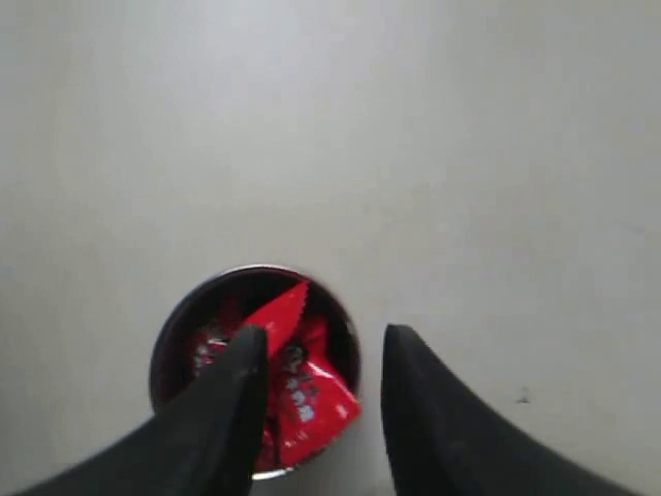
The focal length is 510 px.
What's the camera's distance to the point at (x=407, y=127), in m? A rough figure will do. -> Roughly 0.26m.
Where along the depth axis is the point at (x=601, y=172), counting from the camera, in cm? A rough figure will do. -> 26cm, roughly.
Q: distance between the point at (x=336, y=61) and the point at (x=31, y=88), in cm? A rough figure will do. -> 15cm
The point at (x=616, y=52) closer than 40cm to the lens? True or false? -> true
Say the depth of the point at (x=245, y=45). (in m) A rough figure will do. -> 0.26m.
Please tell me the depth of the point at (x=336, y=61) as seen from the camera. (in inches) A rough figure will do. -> I'd say 10in.
